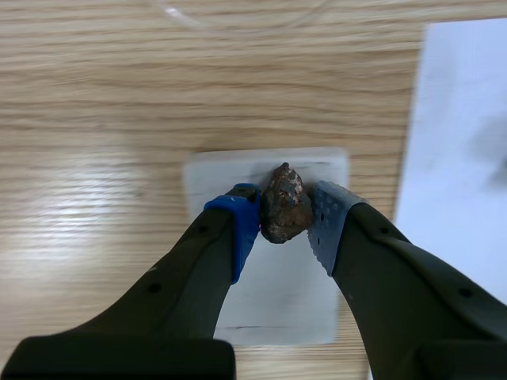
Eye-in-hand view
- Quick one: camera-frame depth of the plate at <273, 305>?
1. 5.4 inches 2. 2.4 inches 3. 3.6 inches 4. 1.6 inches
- 1
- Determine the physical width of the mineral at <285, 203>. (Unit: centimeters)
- 2.0 centimeters.
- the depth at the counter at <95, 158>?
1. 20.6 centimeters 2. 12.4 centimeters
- 2
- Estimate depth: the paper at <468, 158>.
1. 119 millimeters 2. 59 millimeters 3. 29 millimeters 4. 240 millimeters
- 1
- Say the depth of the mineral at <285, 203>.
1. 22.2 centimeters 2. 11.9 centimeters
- 2
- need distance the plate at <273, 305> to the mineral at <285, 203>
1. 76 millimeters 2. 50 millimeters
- 2
